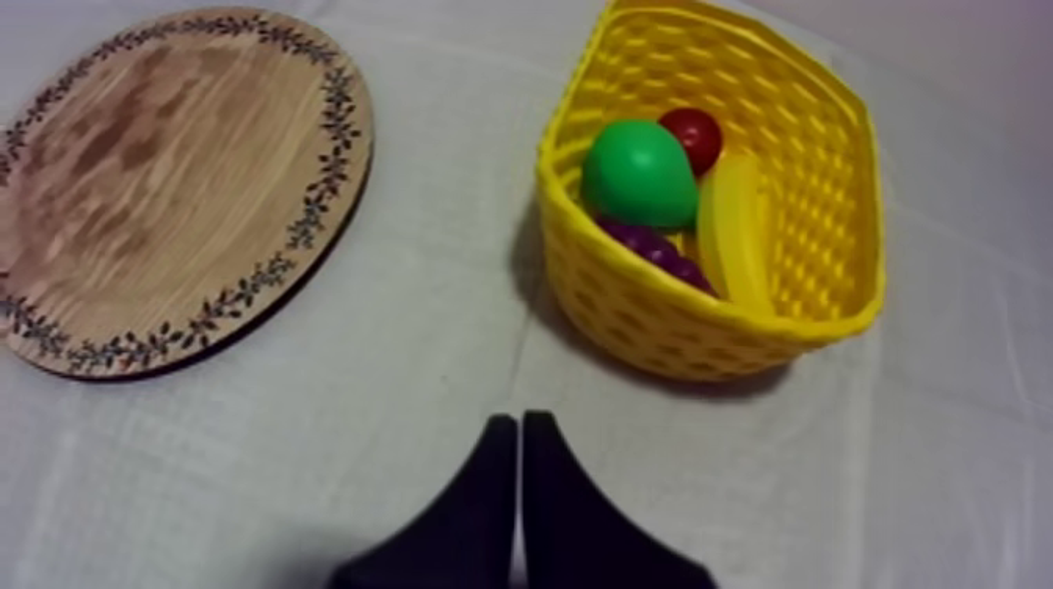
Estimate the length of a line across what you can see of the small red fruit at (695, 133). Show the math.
Actual span ≈ 4.1 cm
Edge pixels: (679, 108), (715, 162)
Span in pixels = √((715 - 679)² + (162 - 108)²) = 65 px
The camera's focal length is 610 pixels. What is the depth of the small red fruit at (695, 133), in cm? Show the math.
Depth = focal length · actual span / span in pixels = 610 · 4.1 / 65 = 38.5 cm
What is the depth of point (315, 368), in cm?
29.4
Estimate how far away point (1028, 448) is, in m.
0.36
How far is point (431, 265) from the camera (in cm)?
33.4
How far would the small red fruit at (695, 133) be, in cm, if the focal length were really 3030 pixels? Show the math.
Depth = focal length · actual span / span in pixels = 3030 · 4.1 / 65 = 191.1 cm
